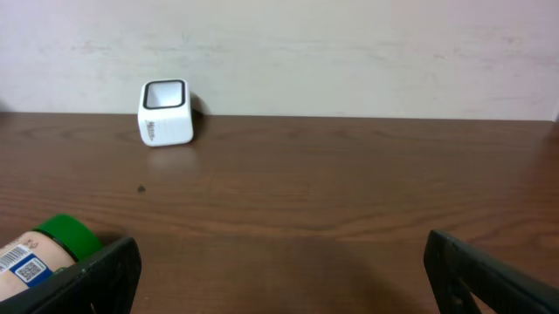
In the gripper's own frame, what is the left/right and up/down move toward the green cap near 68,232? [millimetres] The gripper should go 180 millimetres left and 89 millimetres down.
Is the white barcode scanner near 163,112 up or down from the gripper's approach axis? Move the gripper down.
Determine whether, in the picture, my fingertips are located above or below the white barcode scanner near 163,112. In the picture, the fingertips are below the white barcode scanner near 163,112.
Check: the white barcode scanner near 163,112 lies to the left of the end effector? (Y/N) Y.
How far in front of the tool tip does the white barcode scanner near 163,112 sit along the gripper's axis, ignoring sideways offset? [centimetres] Looks like 38.4 centimetres.
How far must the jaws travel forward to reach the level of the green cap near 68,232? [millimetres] About 119 millimetres along the axis.
